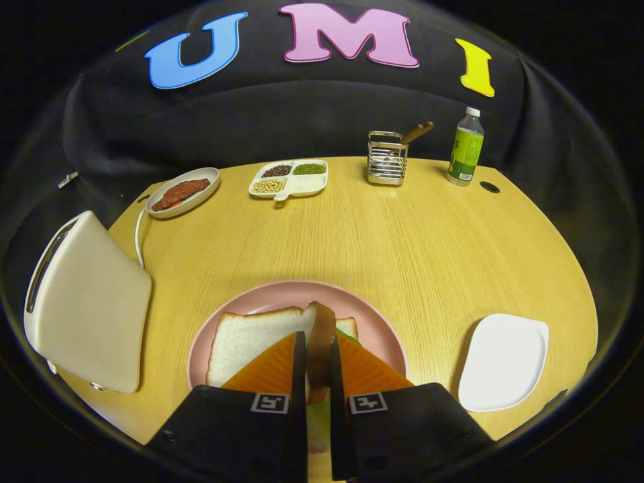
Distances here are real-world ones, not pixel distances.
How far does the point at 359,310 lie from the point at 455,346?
0.122m

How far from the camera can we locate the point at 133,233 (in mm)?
373

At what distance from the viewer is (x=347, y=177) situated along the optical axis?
44.3cm

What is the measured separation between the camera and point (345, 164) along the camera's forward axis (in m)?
0.494

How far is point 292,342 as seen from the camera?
0.127 metres

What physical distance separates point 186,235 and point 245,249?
14.0 cm

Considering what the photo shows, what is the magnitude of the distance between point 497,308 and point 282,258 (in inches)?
11.71

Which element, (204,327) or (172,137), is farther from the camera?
(172,137)

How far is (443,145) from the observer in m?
0.529

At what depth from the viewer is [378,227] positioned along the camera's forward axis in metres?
0.324

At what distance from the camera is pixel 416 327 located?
0.674ft

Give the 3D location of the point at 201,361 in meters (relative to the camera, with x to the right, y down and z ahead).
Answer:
(-0.119, 0.134, 0.161)

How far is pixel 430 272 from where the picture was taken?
0.254 m

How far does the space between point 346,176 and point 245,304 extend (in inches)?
13.92

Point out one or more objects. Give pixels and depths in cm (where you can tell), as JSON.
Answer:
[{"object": "wooden tabletop", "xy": [408, 248], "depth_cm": 28.7}, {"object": "bottle", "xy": [467, 147], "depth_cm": 33.2}, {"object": "white bread slice", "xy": [247, 339]}, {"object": "round pink plate", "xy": [287, 295], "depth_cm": 22.6}]

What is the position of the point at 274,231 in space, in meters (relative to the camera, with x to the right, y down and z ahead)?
(-0.075, -0.019, 0.337)

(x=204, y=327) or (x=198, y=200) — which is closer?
(x=204, y=327)

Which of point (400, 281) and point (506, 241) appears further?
point (506, 241)
